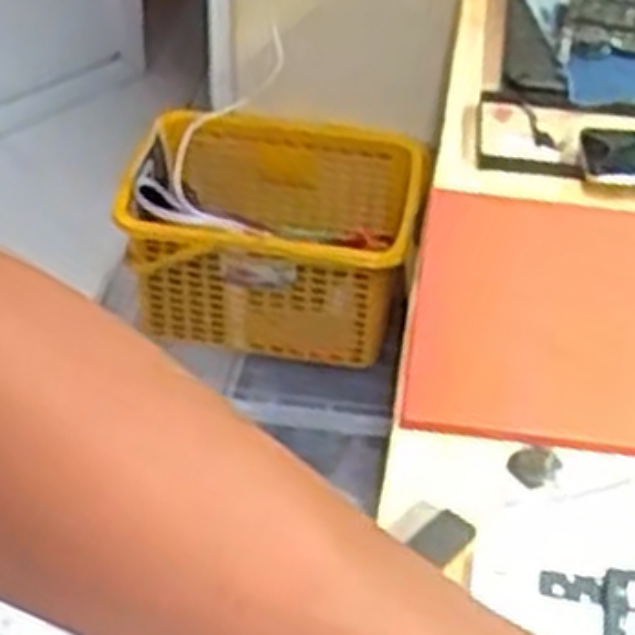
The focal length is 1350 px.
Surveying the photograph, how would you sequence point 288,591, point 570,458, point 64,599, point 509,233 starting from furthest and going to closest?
point 509,233
point 570,458
point 64,599
point 288,591

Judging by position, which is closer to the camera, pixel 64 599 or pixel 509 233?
pixel 64 599

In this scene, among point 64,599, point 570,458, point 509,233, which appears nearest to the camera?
point 64,599

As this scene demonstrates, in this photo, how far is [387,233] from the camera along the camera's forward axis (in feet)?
5.377

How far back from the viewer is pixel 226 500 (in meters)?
0.332

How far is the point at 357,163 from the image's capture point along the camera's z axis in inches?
62.92

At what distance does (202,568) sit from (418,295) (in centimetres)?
58.0

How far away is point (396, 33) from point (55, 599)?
114.1cm

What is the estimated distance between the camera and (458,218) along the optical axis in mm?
949

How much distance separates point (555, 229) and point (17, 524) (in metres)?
0.645

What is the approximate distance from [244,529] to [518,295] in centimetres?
57.5

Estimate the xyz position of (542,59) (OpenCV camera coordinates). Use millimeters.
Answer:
(185, -213, 1091)

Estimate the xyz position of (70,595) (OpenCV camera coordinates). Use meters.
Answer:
(-0.061, 0.069, 0.350)

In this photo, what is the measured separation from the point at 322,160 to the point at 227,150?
0.135m

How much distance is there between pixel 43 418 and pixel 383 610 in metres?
0.094

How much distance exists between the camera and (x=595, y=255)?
2.992 feet

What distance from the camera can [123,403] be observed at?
0.341 metres

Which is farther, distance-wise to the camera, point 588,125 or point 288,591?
point 588,125

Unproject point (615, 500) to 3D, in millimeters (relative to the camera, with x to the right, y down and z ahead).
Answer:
(168, 103, 757)

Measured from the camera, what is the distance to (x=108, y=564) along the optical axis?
13.11 inches

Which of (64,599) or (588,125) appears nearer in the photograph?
(64,599)

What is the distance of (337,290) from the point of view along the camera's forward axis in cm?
150.1

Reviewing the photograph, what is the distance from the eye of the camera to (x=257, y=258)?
1.488 meters
